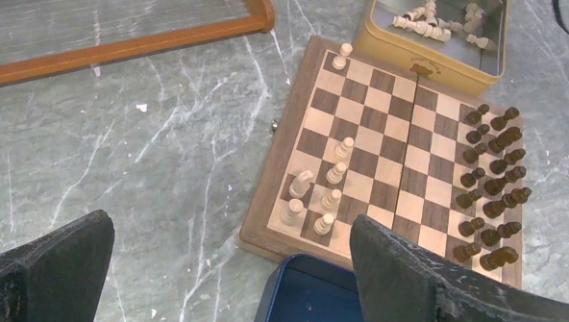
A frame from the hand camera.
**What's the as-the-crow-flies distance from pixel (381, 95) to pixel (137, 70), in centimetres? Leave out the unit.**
29.2

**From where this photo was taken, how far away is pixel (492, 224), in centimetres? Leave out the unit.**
46.6

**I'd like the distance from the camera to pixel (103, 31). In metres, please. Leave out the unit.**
0.489

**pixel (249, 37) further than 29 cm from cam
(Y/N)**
Y

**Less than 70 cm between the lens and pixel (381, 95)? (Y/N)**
Y

